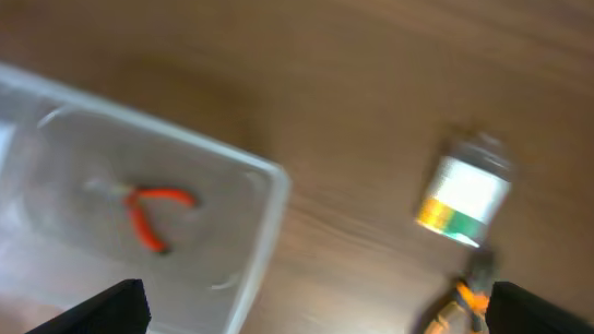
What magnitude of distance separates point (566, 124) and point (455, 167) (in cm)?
17.6

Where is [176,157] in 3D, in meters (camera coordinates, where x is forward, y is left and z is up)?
(0.427, 0.142, 0.011)

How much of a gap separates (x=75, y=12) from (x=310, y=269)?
0.41 metres

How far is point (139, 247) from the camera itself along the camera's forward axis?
426mm

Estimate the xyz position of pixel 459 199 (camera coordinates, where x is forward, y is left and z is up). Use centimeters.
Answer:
(39.3, -18.4, -3.7)

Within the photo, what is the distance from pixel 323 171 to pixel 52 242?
33.0 centimetres

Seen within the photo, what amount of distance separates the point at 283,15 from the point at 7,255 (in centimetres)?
43.2

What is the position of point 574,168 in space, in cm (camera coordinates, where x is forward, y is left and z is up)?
(42.9, -35.3, -0.2)

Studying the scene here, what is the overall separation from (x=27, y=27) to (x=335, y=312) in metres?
0.50

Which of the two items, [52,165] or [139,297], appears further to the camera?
[52,165]

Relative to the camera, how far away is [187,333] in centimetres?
42.7

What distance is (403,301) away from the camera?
0.43 m

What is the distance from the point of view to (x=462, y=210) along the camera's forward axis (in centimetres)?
39.4

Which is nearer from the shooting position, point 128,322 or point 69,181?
point 128,322

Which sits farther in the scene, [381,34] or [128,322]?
[381,34]

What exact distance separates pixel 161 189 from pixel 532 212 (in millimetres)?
457

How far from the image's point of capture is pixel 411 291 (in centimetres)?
42.6

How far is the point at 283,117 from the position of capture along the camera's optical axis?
42.9 cm

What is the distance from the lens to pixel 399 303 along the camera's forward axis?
0.43 m

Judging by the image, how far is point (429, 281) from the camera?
0.43 m

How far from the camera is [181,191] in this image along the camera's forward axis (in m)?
0.43
